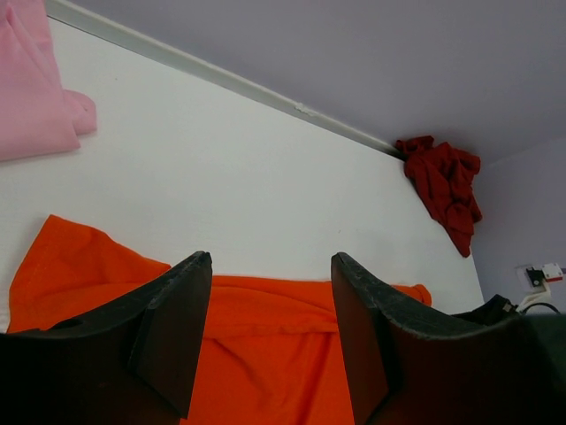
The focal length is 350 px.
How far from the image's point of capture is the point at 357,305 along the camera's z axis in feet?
0.32

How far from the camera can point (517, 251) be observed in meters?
0.79

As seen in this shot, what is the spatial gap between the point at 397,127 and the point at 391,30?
0.26m

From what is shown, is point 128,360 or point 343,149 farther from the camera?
point 343,149

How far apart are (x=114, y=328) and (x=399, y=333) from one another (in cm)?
5.5

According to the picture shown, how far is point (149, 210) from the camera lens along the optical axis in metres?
0.38

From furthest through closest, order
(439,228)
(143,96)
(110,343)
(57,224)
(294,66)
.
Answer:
(439,228) → (294,66) → (143,96) → (57,224) → (110,343)

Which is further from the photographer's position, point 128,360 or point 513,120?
point 513,120

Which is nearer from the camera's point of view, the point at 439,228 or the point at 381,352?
the point at 381,352

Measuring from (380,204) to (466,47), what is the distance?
28.2 centimetres

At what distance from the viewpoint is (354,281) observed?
0.10m

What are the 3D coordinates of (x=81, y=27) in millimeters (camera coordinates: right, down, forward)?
(-240, -223, 403)

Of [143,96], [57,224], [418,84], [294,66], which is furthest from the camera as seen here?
[418,84]

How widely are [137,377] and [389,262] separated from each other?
577 millimetres

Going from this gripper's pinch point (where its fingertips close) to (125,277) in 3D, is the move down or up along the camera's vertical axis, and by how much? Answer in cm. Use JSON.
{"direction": "down", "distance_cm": 4.1}

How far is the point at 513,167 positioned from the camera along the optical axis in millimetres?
827

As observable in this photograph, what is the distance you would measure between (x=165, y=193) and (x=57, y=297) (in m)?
0.15

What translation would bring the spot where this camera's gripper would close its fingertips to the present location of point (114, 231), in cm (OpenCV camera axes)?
(-16.6, -0.2, 19.6)

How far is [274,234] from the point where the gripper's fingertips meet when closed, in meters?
0.32

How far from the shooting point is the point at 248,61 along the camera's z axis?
51.4 cm

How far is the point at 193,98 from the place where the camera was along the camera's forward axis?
0.46 meters

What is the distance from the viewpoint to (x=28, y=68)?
315mm

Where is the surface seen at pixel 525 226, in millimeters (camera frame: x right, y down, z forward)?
(553, 20, 789)

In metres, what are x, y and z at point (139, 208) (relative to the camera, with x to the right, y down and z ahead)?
(-0.156, -0.010, 0.368)

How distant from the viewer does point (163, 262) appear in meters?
0.36

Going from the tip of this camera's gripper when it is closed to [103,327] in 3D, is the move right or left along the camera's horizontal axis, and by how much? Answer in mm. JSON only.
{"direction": "left", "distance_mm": 31}

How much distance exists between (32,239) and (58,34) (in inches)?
9.18
